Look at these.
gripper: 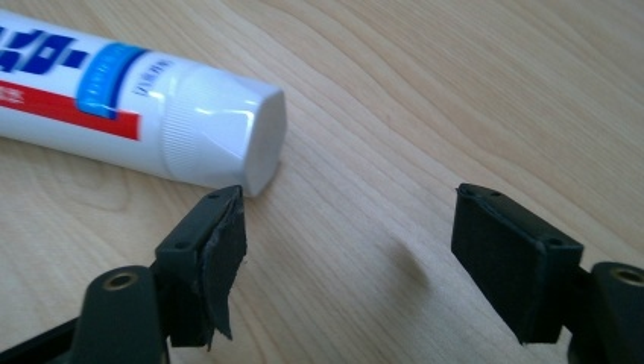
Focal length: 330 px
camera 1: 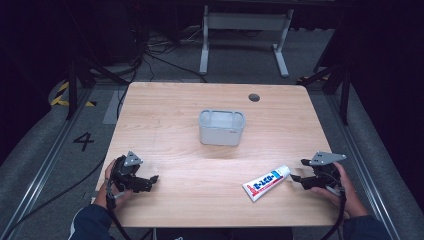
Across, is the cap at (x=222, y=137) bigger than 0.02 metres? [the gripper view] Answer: yes
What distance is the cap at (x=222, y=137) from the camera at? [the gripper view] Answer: 0.096 metres
